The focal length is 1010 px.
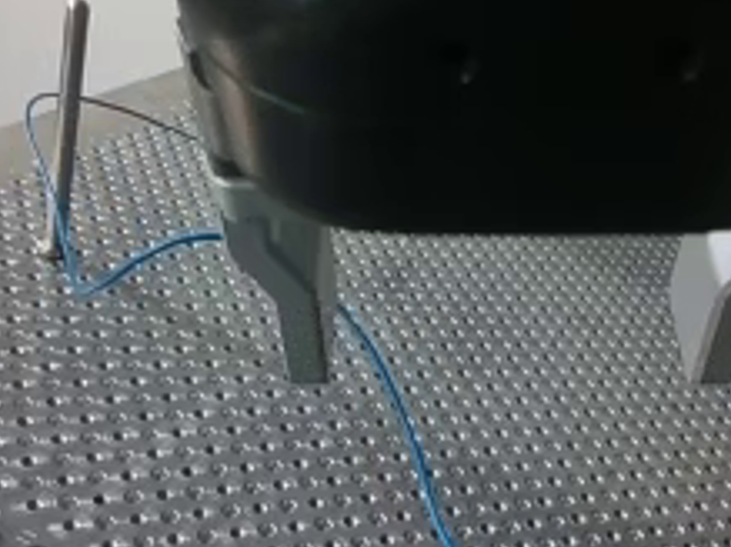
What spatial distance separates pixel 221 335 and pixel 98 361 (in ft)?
0.248

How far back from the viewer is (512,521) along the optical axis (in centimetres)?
52.0

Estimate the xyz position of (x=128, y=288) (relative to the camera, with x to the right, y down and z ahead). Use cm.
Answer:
(-14.2, 0.9, 62.1)

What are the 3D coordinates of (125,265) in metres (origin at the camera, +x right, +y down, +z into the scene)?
(-0.147, -0.005, 0.635)

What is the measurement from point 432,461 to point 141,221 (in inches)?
10.65

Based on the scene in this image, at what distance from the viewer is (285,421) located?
54.7 cm

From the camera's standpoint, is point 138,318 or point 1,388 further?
point 138,318

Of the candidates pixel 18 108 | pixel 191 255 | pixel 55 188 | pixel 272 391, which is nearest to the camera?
pixel 272 391

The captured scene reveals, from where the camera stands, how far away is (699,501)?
0.570 m

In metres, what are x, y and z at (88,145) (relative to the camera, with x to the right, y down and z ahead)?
(-0.202, -0.094, 0.764)

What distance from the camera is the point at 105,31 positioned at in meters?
1.709

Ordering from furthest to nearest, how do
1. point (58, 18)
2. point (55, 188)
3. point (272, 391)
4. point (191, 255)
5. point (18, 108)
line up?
point (18, 108) → point (58, 18) → point (191, 255) → point (55, 188) → point (272, 391)

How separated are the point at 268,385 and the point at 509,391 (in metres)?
0.151

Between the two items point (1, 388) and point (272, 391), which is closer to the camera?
point (1, 388)

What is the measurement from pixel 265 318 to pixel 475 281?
175 millimetres

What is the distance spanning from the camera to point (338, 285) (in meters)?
0.682

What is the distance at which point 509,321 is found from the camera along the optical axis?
693 mm

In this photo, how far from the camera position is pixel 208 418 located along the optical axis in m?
0.536

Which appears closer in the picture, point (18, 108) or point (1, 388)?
point (1, 388)

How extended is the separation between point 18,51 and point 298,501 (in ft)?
4.942

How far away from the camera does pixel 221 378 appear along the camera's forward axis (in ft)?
1.859

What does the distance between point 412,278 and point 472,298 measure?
4.5cm

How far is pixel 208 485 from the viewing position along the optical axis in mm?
495
